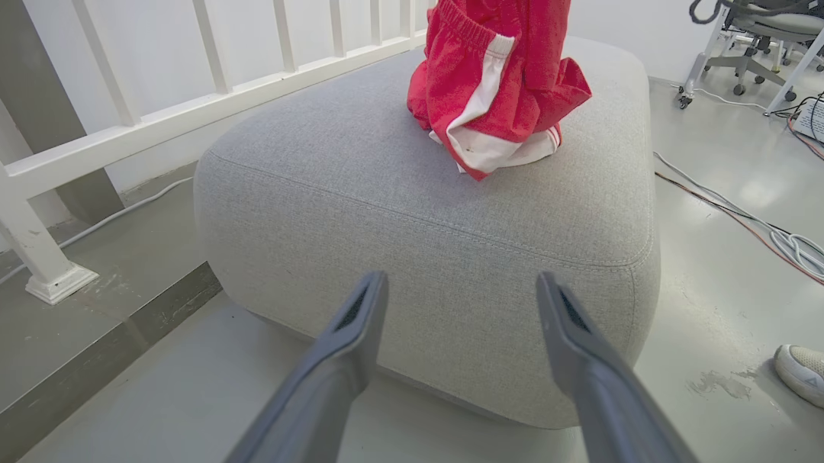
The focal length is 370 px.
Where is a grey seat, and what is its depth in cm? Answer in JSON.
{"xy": [419, 205], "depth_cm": 34.7}
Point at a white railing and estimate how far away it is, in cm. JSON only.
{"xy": [114, 144], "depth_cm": 54.2}
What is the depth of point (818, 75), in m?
2.13
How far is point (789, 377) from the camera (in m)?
0.62
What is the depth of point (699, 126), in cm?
171.3
